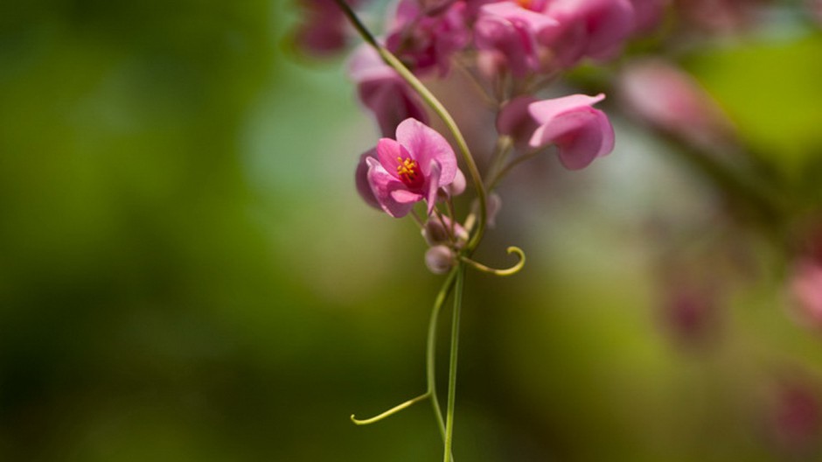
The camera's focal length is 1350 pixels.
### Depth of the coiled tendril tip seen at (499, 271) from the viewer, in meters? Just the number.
0.152

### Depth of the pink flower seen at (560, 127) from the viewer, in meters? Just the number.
0.163

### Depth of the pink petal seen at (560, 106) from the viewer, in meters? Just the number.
0.162

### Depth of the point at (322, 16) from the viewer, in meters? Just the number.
0.222

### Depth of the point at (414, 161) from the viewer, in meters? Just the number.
0.152

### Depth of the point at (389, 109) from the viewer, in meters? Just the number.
0.178

